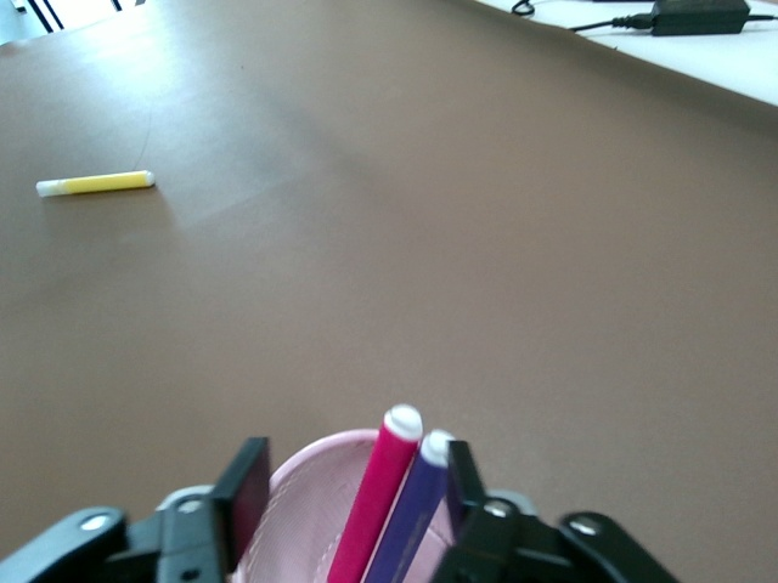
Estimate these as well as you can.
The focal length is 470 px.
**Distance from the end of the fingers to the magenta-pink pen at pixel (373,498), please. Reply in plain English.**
Something like 2.0 cm.

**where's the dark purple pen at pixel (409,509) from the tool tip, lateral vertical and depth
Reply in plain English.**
The fingertips need to go 1.7 cm to the right, 1.9 cm down and 0.4 cm forward.

